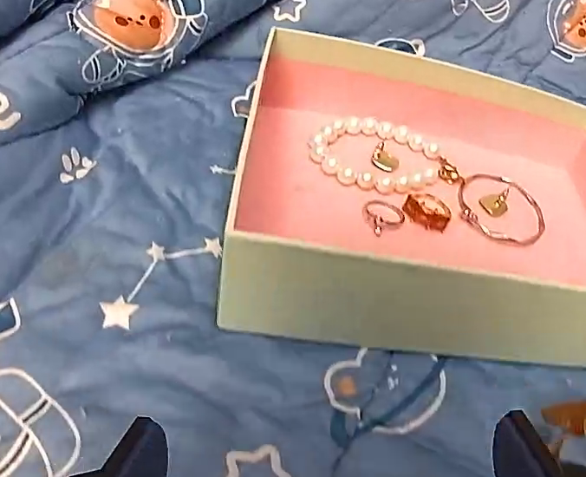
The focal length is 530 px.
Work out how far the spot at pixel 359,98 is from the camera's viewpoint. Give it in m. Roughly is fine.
0.28 m
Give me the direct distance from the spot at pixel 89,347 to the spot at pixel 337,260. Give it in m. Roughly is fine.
0.09 m
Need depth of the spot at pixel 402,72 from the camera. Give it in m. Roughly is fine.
0.27 m
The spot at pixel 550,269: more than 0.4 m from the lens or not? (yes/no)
No
